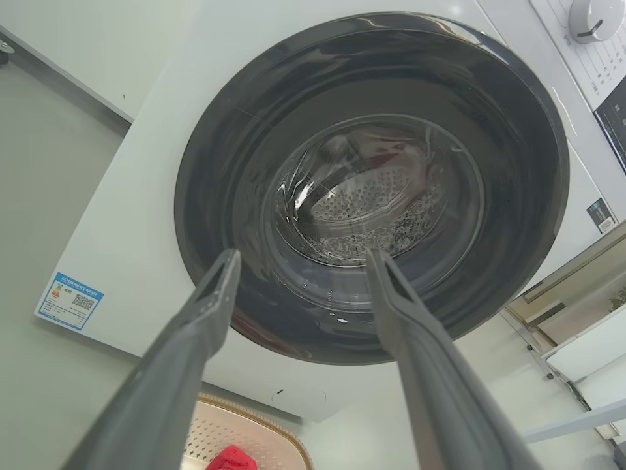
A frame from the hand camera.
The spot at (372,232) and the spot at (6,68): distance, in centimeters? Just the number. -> 117.9
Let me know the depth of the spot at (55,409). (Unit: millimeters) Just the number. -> 427
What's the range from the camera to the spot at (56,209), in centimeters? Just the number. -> 66.8
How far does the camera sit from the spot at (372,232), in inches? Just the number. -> 19.1
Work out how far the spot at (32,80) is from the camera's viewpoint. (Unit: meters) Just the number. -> 0.911
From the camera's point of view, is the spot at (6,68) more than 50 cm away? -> Yes.
